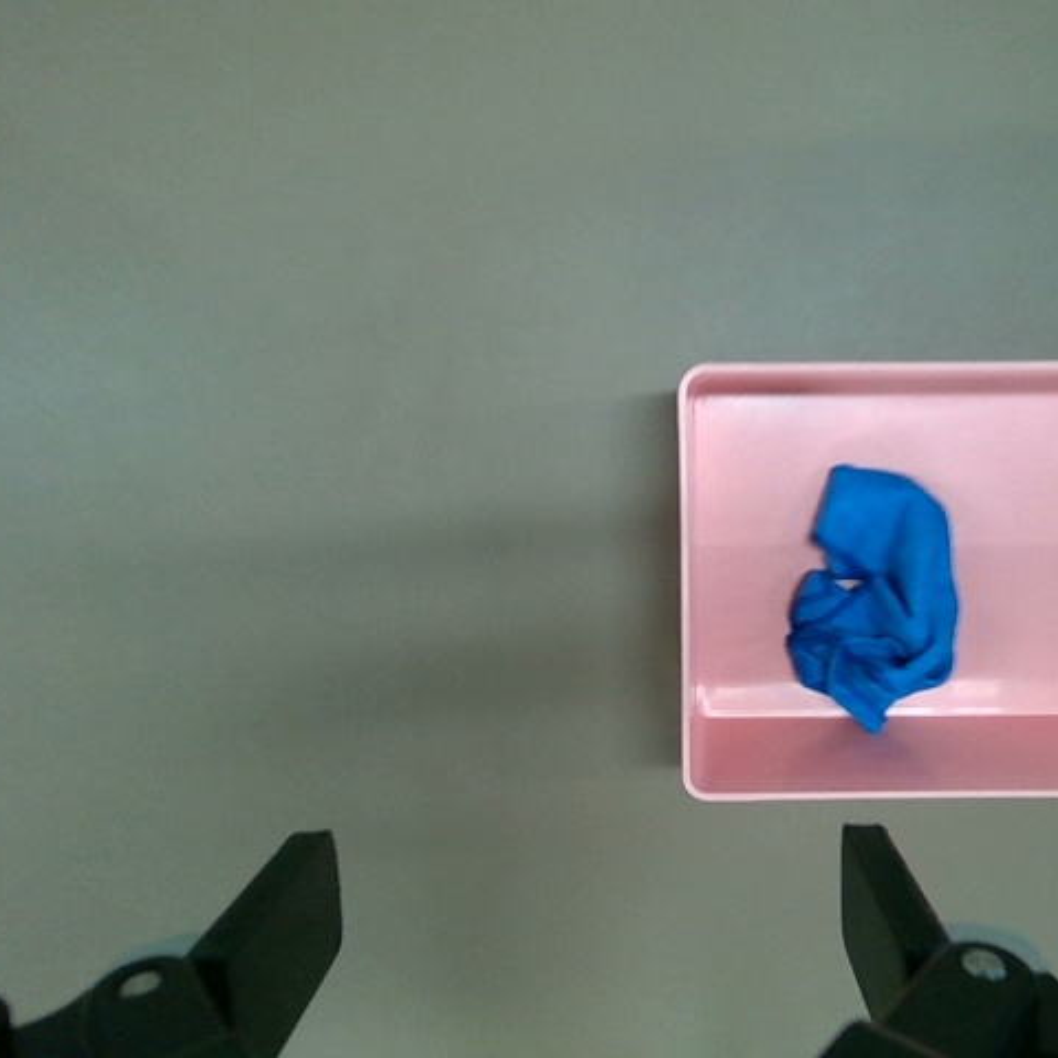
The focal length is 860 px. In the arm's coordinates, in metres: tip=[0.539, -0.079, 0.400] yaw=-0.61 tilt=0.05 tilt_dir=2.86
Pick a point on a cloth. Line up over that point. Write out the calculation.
Cloth: at (873, 618)
Going straight down, the gripper lands at: (651, 545)
Offset right in the picture ≈ 0.141 m
Offset up in the picture ≈ -0.045 m
Picture right, in the arm's axes = (cos(yaw), sin(yaw)) = (cos(-0.61), sin(-0.61)) = (0.820, -0.573)
Picture up, in the arm's axes = (-sin(yaw), cos(yaw)) = (0.573, 0.820)
Move = offset right × picture right + offset up × picture up = 0.141 × (0.820, -0.573) + (-0.045) × (0.573, 0.820) = (0.090, -0.118) m
New position = tip + move = (0.539, -0.079) + (0.090, -0.118) = (0.629, -0.197) m
Length of the move = √(0.090² + (-0.118)²) = 0.148 m
Lined up before the move (within 0.02 m)? 0.148 ≥ 0.02, so no
